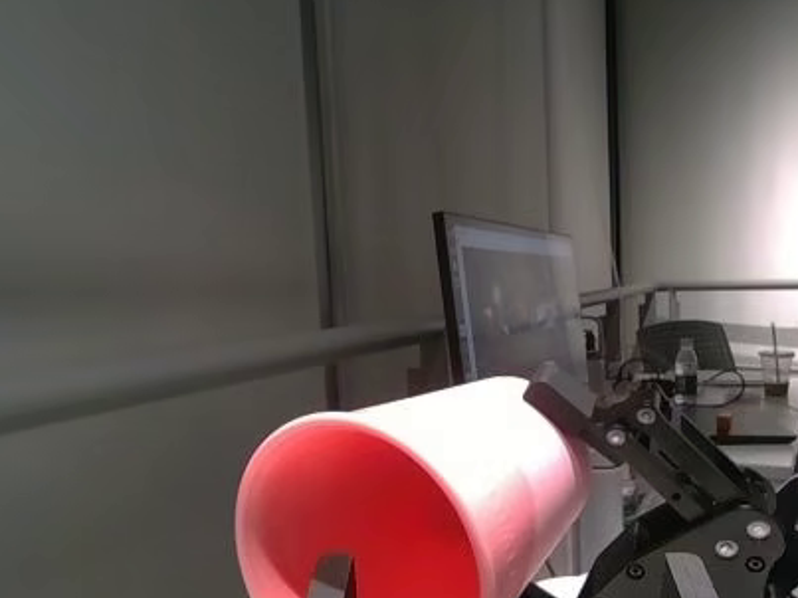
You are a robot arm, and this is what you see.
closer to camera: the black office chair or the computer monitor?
computer monitor
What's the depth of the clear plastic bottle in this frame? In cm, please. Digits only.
203
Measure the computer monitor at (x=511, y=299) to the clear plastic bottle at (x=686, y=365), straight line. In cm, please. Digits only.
96
